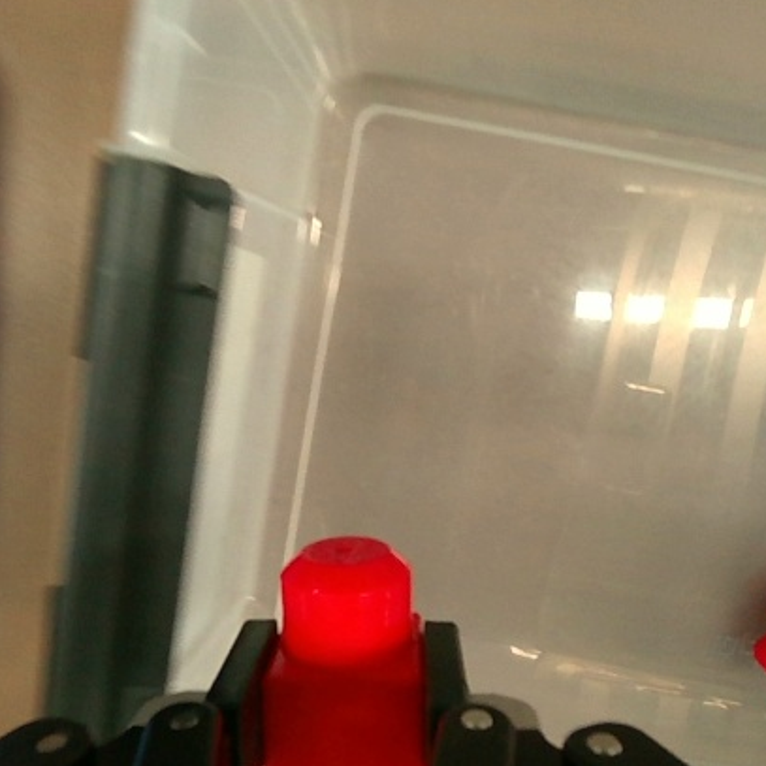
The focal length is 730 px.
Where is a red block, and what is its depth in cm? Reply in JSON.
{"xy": [343, 691], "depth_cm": 13.4}
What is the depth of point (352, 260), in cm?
34.9
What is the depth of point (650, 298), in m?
0.350
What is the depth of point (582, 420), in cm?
35.9
